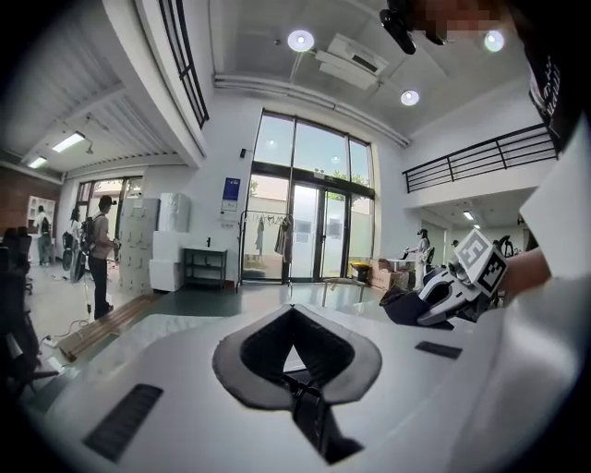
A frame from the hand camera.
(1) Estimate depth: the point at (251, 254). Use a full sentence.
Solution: The picture puts the point at (251, 254) at a depth of 2.80 meters.
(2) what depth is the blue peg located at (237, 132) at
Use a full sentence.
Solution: This image doesn't seem to have a blue peg in it.
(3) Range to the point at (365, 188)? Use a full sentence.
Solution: From where the picture was taken, the point at (365, 188) is about 3.57 meters away.
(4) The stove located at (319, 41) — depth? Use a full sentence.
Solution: I can't answer that: there isn't a stove in the photo.
